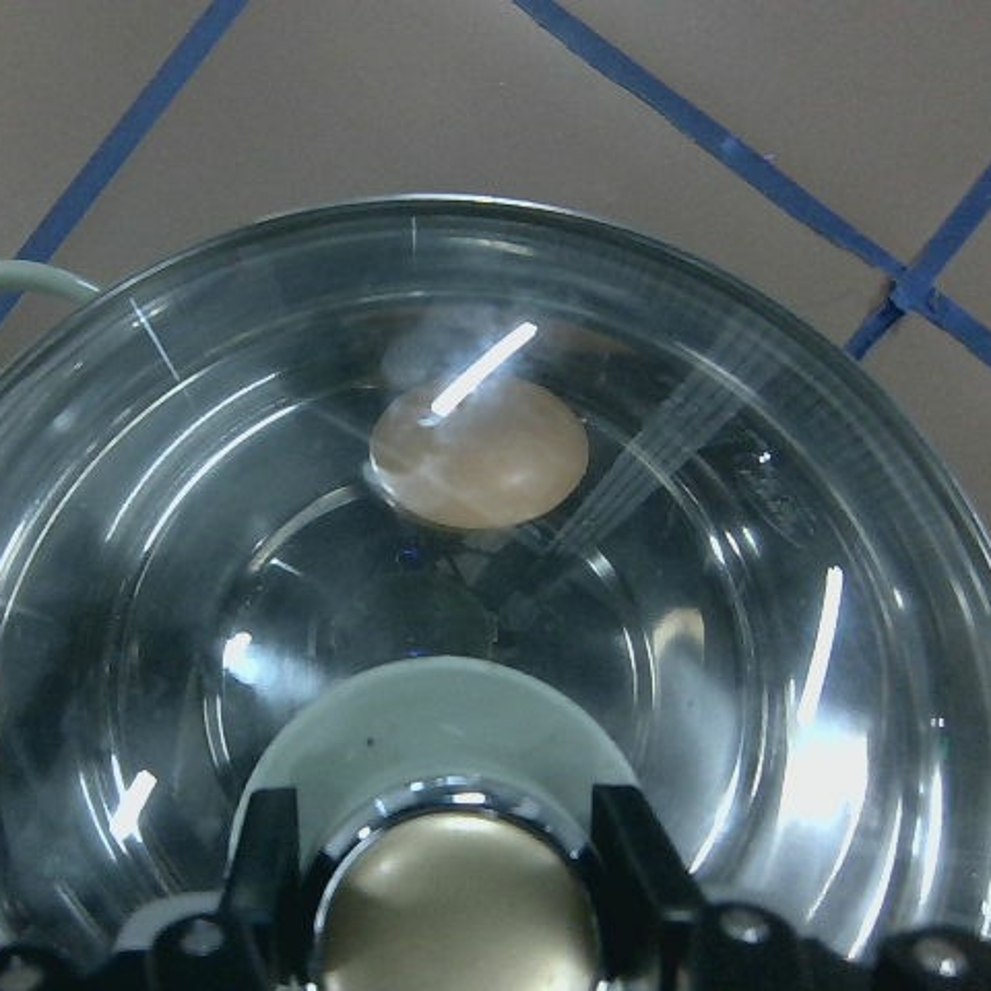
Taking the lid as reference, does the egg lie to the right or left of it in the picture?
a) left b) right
b) right

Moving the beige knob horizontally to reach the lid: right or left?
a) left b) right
a) left

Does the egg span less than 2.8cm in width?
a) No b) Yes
a) No

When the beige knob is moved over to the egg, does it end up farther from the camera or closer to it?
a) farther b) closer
a) farther

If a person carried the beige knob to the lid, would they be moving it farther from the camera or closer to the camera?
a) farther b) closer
a) farther

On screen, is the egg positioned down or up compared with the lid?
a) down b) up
b) up

